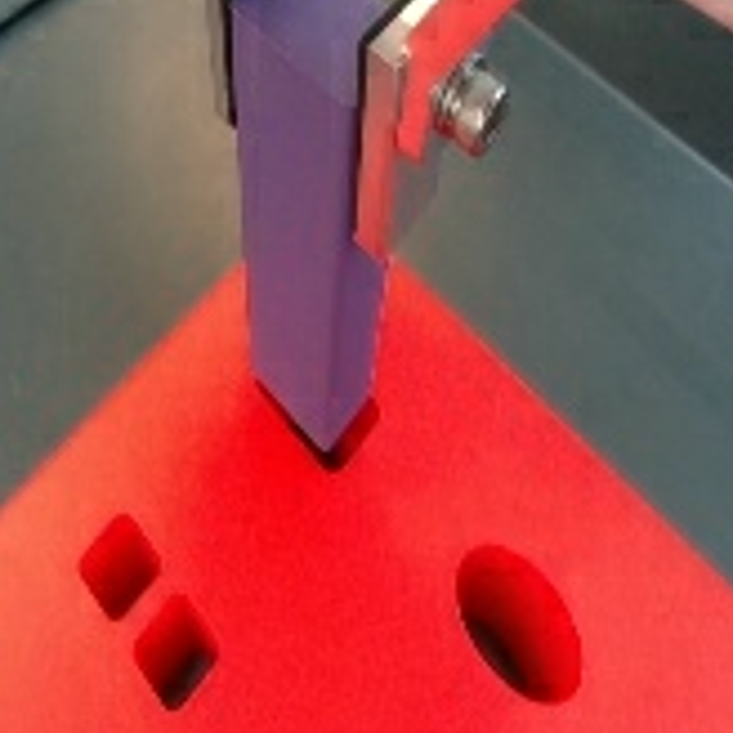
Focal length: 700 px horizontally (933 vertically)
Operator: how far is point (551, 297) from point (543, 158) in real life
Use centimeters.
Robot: About 6.0 cm.
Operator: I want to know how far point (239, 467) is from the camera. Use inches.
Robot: 8.2 in from the camera.
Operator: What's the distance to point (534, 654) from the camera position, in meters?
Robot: That's 0.225 m.
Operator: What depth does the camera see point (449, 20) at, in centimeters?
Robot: The depth is 10.8 cm.
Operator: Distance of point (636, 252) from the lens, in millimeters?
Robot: About 319 mm.
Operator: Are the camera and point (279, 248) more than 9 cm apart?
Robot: Yes
